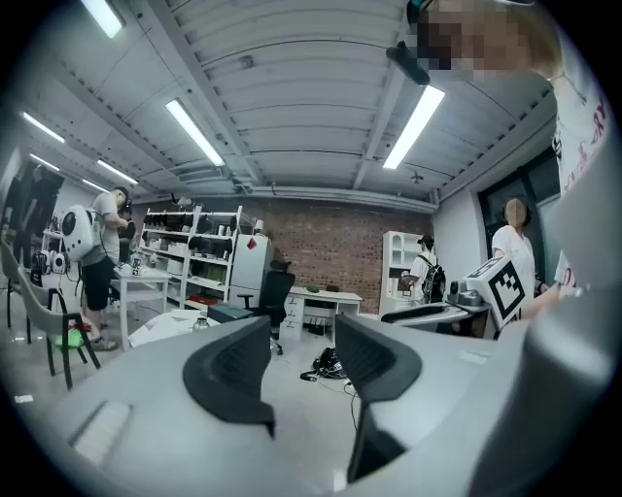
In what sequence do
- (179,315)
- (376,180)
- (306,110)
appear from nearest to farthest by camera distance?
(179,315), (306,110), (376,180)

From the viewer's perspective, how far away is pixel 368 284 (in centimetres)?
260.2

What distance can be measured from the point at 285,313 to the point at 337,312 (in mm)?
932

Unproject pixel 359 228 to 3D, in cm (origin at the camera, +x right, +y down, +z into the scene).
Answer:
(107.3, -32.1, 284.0)

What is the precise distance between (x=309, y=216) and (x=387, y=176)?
1727mm

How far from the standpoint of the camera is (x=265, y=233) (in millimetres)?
2973

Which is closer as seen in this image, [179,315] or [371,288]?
[179,315]

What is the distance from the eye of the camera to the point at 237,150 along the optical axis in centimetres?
191.8

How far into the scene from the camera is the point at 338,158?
2.255 m

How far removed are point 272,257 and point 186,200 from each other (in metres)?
2.337

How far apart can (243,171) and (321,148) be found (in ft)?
5.722

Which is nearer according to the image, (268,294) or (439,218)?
(268,294)

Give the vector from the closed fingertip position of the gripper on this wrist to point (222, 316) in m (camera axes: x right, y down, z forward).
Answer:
(-0.474, 0.351, 0.588)

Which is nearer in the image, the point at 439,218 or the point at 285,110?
the point at 285,110

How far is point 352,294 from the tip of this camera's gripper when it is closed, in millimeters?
2641

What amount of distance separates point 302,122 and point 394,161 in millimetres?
1310

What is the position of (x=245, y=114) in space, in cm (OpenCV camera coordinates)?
(-79.9, -172.9, 146.1)

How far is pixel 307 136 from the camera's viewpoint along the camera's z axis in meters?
1.843

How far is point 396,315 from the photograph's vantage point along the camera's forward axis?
196mm

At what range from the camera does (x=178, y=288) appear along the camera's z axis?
2.268m

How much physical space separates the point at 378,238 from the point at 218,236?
9.932ft

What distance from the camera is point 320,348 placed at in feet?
5.915

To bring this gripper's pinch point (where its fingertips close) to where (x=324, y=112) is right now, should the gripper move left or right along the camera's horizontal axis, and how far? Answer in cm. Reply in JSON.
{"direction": "right", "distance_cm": 21.5}

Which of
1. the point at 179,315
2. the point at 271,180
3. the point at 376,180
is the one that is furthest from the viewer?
the point at 271,180

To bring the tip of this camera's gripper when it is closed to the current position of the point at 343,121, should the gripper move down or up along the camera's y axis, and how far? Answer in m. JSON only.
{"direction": "up", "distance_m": 1.633}

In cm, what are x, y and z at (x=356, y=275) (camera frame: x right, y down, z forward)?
(95.6, 58.9, 266.4)

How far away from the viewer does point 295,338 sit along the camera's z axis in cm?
205.3
